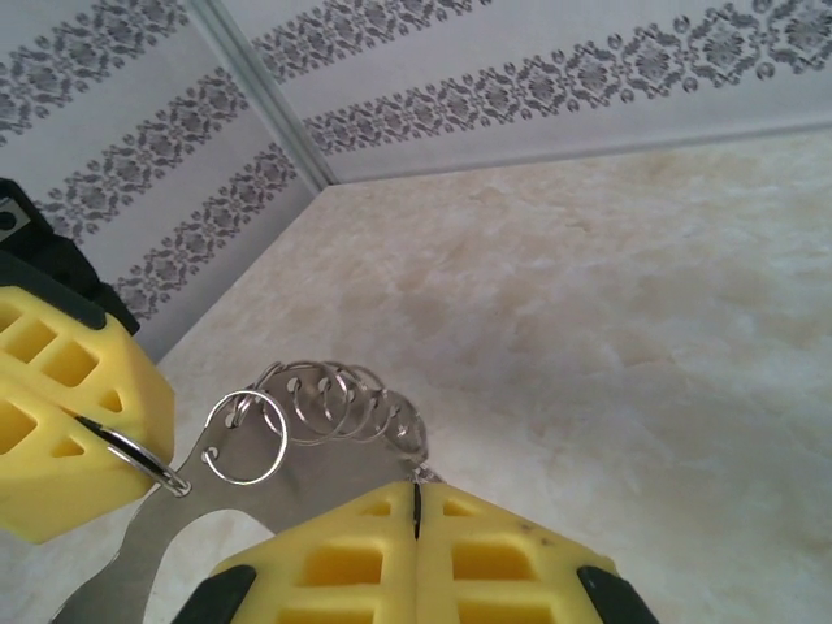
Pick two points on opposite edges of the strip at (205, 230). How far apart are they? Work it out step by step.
Physical size ≈ 6.4 cm
Edges: (191, 215), (222, 247)
Apparent size = √((222 - 191)² + (247 - 215)²) = 45 px
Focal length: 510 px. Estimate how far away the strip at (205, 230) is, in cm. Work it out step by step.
Distance = focal length × physical size / apparent size = 510 × 6.4 / 45 = 72.5 cm
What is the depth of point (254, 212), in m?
0.84
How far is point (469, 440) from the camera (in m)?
0.37
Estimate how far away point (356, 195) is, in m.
0.79
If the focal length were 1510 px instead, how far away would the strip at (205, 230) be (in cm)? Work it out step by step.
Distance = focal length × physical size / apparent size = 1510 × 6.4 / 45 = 214.8 cm
